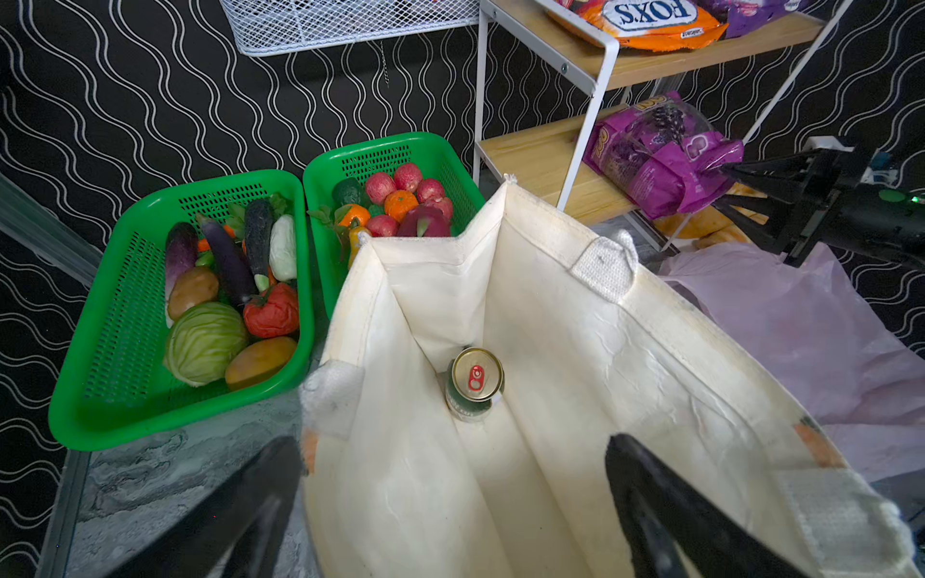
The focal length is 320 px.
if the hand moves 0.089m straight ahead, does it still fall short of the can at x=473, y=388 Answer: yep
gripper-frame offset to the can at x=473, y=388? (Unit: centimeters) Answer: right: 2.3, then down: 16.6, then forward: 18.9
